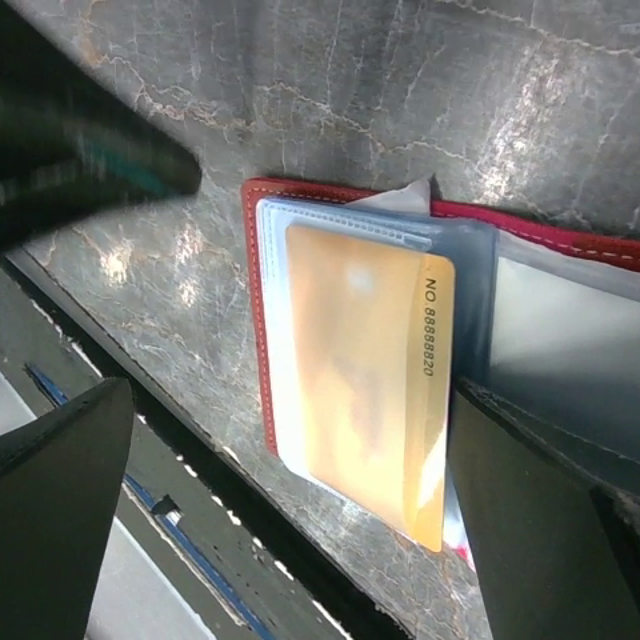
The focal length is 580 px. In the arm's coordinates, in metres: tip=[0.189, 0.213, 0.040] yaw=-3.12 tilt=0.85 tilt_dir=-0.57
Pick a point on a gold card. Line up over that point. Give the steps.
Gold card: at (371, 290)
Spot straight below the gripper: (335, 360)
Offset right in the image ≈ 0.012 m
Offset up in the image ≈ 0.025 m
Image right, in the arm's axes = (cos(yaw), sin(yaw)) = (cos(-3.12), sin(-3.12)) = (-1.000, -0.022)
Image up, in the arm's axes = (-sin(yaw), cos(yaw)) = (0.022, -1.000)
Move = offset right × image right + offset up × image up = 0.012 × (-1.000, -0.022) + 0.025 × (0.022, -1.000) = (-0.011, -0.025) m
Target = tip + move = (0.189, 0.213) + (-0.011, -0.025) = (0.178, 0.188) m
Distance to move = √((-0.011)² + (-0.025)²) = 0.027 m
Lined up before the move (within 0.02 m)? 0.027 ≥ 0.02, so no
